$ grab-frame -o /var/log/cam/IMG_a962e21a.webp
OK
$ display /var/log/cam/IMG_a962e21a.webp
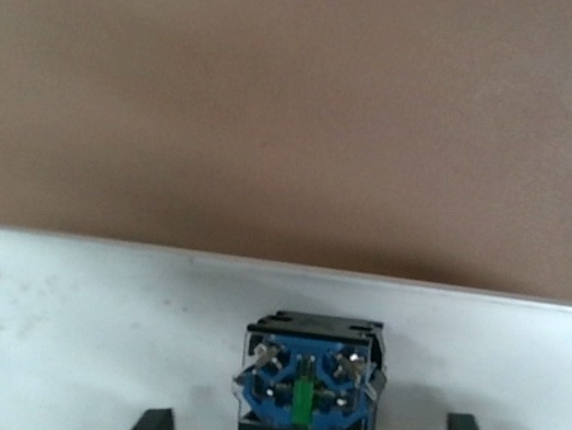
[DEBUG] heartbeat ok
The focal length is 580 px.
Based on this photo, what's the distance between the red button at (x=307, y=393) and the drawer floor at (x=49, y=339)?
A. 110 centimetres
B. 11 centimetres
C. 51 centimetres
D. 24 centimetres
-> B.
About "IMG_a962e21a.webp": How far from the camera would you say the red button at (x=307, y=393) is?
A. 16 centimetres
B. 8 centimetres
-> A.
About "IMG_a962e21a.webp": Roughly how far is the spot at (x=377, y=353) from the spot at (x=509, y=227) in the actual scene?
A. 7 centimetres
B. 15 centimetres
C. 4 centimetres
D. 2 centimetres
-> B.
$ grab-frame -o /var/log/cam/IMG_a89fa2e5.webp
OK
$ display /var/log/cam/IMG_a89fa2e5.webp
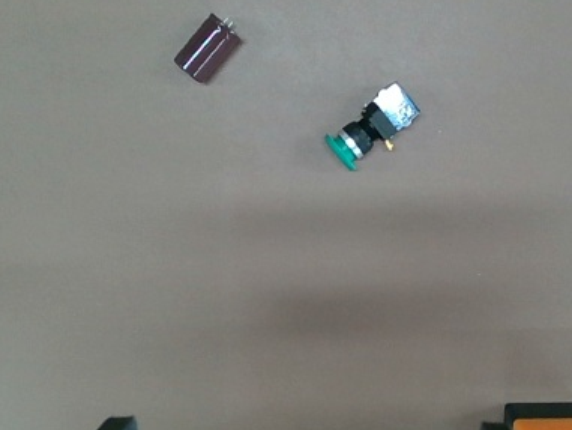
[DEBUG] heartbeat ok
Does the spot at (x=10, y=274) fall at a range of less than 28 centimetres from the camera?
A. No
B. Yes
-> A.
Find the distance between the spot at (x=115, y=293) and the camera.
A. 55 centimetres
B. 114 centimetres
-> A.
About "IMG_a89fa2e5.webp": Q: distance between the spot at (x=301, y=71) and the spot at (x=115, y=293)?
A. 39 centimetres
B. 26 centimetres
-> B.
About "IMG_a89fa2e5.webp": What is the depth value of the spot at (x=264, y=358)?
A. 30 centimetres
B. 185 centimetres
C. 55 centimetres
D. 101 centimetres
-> C.
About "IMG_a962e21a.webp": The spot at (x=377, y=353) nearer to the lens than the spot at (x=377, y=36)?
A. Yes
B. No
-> A.
